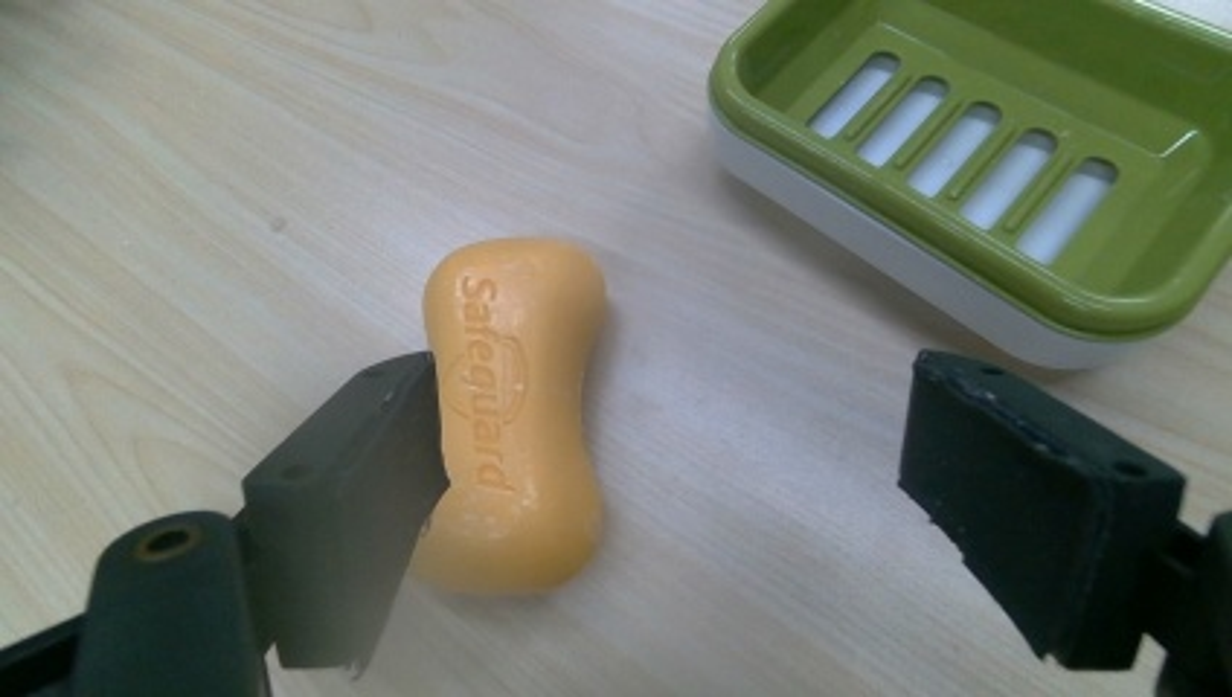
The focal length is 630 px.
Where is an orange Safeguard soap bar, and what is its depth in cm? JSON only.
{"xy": [515, 422], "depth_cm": 14.8}
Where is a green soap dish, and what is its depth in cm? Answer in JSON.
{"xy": [1018, 161], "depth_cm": 18.1}
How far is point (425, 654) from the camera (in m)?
0.160
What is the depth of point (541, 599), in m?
0.161
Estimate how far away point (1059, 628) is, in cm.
6.7
